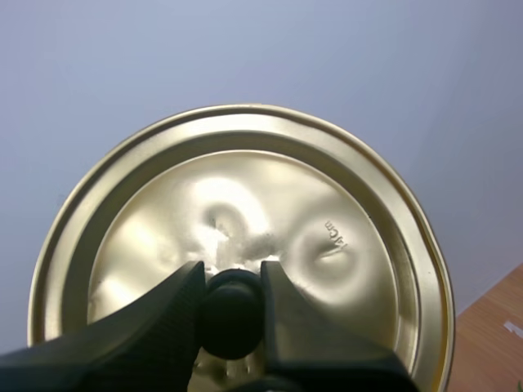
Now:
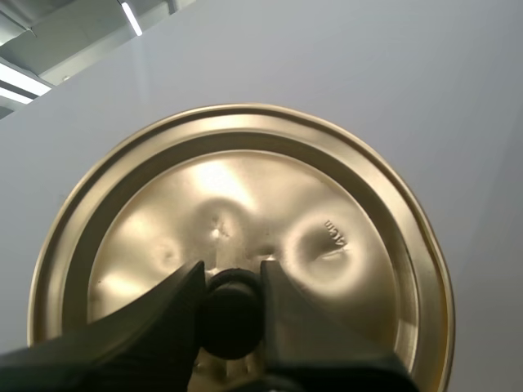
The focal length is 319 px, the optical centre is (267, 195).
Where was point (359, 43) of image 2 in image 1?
out of view
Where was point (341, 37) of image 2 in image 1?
out of view
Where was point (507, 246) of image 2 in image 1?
[454, 171]
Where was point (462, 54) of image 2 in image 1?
out of view
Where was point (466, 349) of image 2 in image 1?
hidden
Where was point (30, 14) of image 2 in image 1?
out of view
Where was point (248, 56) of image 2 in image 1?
out of view
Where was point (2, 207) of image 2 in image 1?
out of view
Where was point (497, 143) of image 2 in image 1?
[454, 60]
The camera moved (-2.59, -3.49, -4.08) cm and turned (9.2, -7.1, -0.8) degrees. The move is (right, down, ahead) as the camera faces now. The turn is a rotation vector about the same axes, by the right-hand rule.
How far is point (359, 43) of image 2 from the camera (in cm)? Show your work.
In image 1: out of view, so can't triangulate
Depth by eye ≈ 40.0 cm
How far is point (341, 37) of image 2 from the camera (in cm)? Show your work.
In image 1: out of view, so can't triangulate
Depth by eye ≈ 39.8 cm
